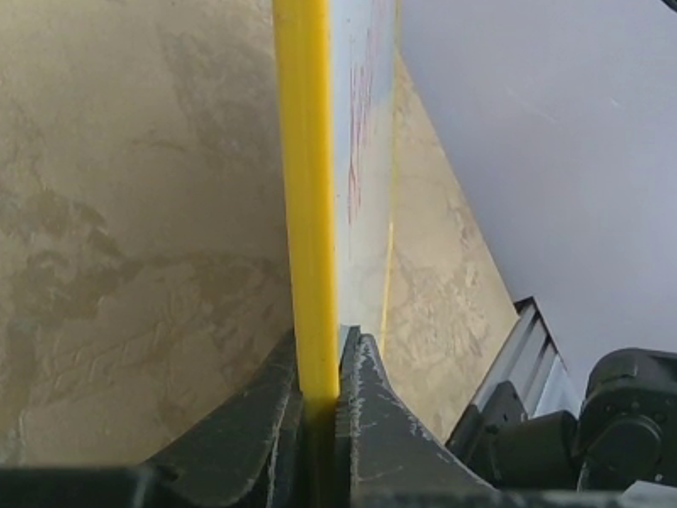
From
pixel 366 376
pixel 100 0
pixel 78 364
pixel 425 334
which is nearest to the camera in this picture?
pixel 366 376

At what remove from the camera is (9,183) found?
0.240 meters

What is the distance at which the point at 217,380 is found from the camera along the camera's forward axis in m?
0.291

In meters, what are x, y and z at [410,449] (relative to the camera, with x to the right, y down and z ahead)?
(0.010, 0.027, 0.090)

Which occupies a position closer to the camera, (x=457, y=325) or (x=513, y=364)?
(x=457, y=325)

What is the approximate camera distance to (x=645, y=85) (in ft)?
2.072

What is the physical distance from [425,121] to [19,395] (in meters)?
0.529

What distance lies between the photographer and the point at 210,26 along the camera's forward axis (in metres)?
0.394

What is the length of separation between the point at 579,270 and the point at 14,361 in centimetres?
61.2

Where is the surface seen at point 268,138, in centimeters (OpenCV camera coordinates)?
(-4.2, -7.0, 40.1)

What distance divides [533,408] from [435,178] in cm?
23.4

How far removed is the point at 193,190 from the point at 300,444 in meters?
0.238

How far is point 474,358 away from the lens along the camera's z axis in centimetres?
55.0

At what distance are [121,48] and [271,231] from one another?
0.120 meters

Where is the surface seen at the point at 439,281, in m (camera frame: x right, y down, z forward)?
(0.084, 0.023, 0.547)

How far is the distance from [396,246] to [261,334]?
19.9 centimetres

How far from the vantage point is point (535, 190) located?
2.306 feet

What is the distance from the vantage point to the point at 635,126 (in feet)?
2.117

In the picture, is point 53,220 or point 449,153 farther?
point 449,153

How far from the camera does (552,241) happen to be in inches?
27.95

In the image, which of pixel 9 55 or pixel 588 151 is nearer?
pixel 9 55

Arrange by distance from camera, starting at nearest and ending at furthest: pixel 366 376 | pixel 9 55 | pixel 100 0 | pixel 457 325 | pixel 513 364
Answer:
pixel 366 376 → pixel 9 55 → pixel 100 0 → pixel 457 325 → pixel 513 364

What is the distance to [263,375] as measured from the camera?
0.399 feet
